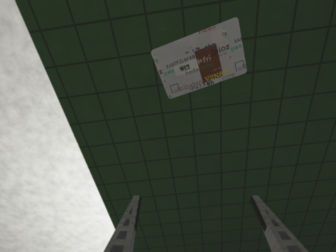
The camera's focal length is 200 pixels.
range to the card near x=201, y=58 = 7.7 inches.
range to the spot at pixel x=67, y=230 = 63.4 inches.
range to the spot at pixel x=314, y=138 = 9.5 inches.
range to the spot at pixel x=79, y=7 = 6.9 inches.
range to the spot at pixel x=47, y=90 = 40.5 inches.
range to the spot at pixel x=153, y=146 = 9.7 inches.
